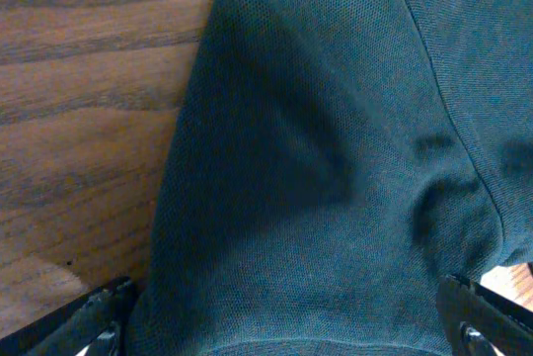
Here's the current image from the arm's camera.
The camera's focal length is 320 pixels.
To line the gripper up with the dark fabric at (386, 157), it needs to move 0.040 m right.
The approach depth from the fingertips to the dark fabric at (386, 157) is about 0.049 m.
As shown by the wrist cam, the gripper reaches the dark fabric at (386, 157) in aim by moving up.
